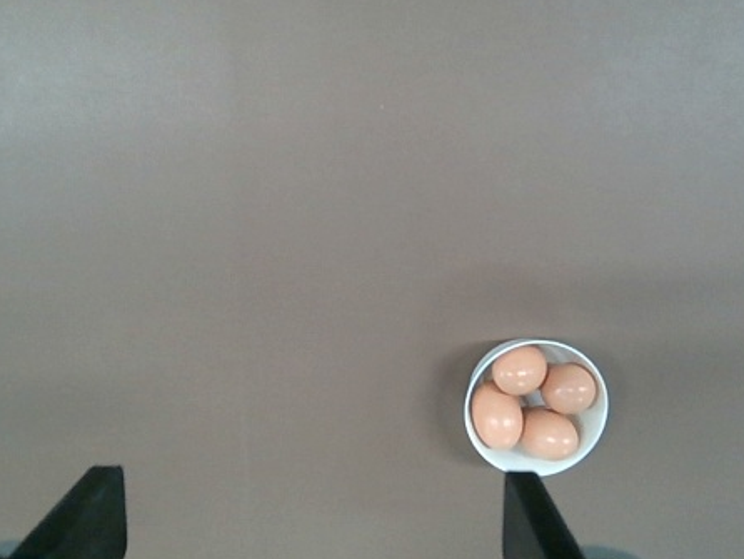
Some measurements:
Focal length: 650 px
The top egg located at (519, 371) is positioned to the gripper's right.
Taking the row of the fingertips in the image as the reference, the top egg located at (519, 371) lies above it.
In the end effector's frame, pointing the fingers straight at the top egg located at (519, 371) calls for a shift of 14 centimeters right and 8 centimeters down.
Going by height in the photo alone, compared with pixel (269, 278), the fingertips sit lower.
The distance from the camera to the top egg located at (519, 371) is 52 centimeters.
